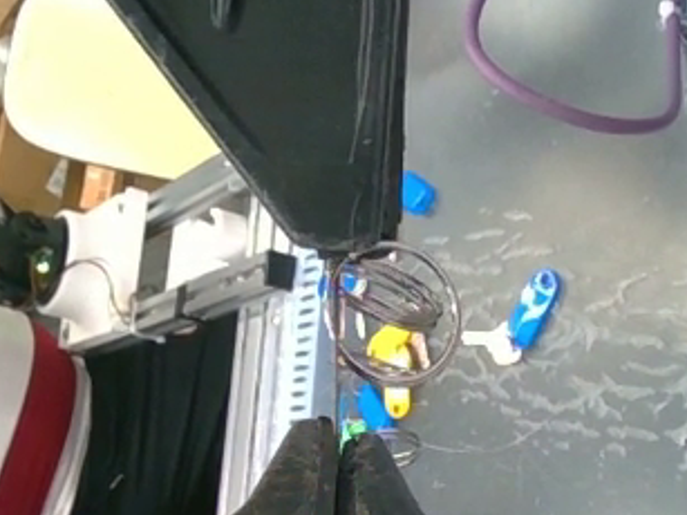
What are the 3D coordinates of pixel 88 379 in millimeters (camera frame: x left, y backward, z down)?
(274, -1040, 132)

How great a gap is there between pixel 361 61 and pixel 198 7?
0.93 inches

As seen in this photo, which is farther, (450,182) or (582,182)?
(450,182)

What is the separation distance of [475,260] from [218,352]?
0.356 meters

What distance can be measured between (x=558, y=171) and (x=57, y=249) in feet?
1.912

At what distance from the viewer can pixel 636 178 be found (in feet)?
1.703

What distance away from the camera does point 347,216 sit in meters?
0.132

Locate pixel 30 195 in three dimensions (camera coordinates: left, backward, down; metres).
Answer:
(0.919, -2.874, -0.177)

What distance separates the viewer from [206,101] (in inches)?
5.22

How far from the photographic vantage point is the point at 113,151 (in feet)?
5.798

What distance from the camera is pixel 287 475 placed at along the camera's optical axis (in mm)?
114

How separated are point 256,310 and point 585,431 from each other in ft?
1.225

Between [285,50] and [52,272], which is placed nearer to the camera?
[285,50]

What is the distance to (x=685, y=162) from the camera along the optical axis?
19.53 inches

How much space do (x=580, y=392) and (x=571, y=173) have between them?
0.422ft

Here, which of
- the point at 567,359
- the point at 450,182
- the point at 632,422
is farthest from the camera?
the point at 450,182

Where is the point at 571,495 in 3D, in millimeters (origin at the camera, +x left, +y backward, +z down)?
(-120, -501, 126)

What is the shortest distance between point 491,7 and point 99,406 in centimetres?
62.2

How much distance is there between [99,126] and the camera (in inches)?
69.57

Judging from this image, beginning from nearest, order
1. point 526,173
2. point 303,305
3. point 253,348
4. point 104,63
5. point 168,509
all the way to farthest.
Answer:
point 526,173
point 303,305
point 253,348
point 168,509
point 104,63

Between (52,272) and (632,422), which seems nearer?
(632,422)

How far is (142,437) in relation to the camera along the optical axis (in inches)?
38.95

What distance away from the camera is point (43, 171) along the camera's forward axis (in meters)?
2.911
